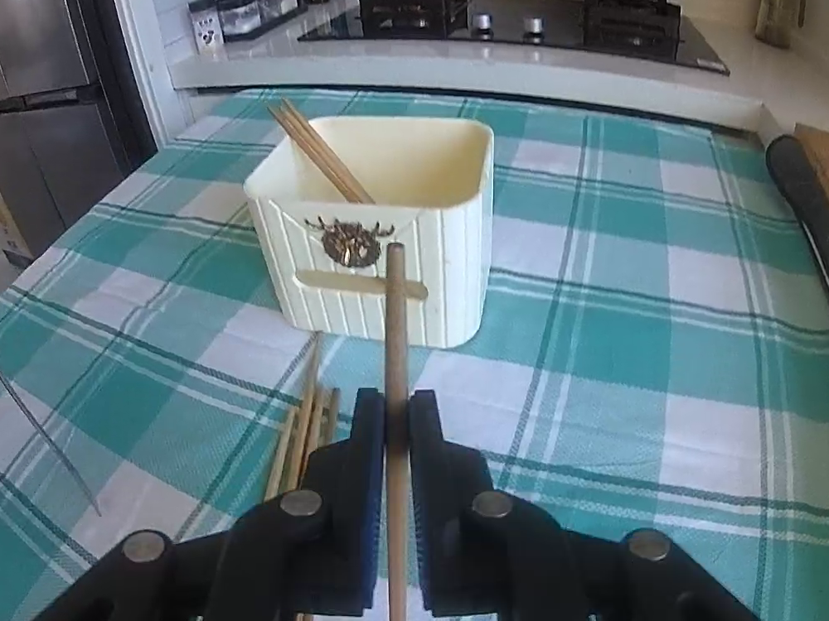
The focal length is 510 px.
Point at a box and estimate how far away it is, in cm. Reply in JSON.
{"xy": [426, 171], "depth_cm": 41.6}
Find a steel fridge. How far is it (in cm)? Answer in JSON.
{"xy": [35, 14], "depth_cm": 83.0}
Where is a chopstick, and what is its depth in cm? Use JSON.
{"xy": [298, 127], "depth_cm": 40.1}
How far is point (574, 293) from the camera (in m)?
0.407
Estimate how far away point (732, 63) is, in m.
0.687
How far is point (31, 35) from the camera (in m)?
0.874
